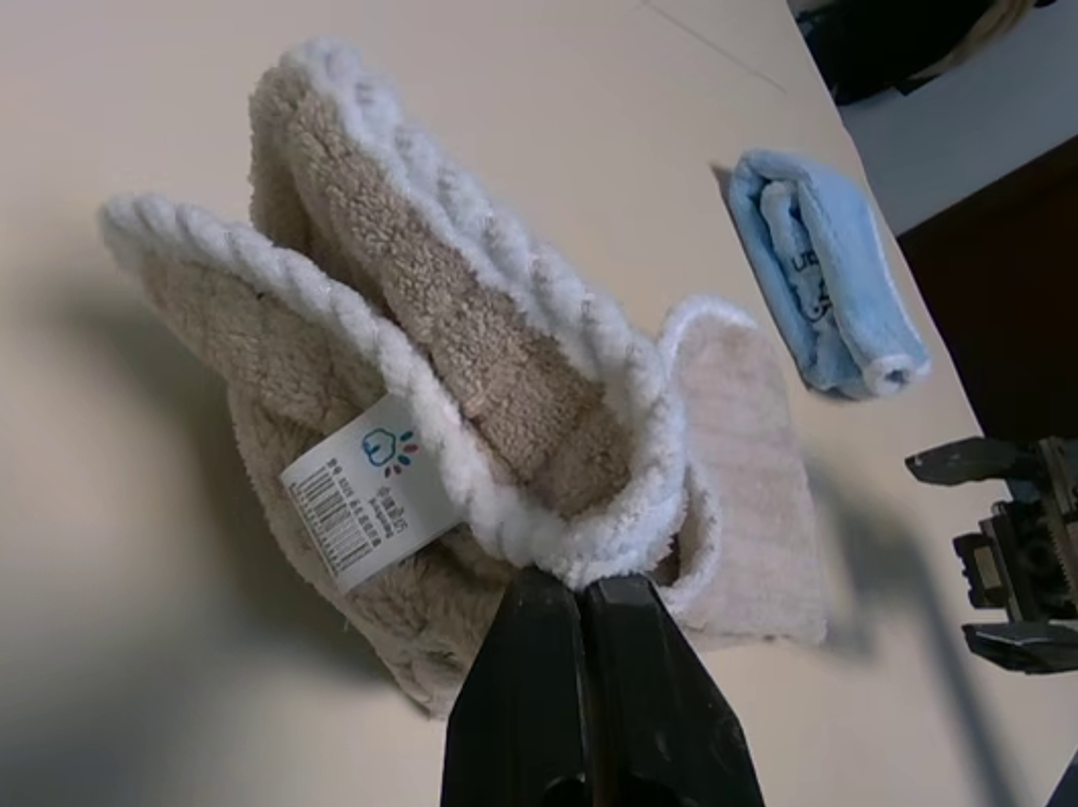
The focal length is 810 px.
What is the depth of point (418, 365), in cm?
12.3
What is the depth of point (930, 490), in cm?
57.0
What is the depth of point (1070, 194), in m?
1.531
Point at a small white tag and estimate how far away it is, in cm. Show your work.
Pixel: (369, 492)
Endpoints: (339, 431), (410, 555)
Span in pixels = √((410 − 339)² + (555 − 431)²) = 143 px
Real span ≈ 2.4 cm
Depth = focal length × real span ÷ span in pixels = 810 × 2.4 ÷ 143 = 13.6 cm
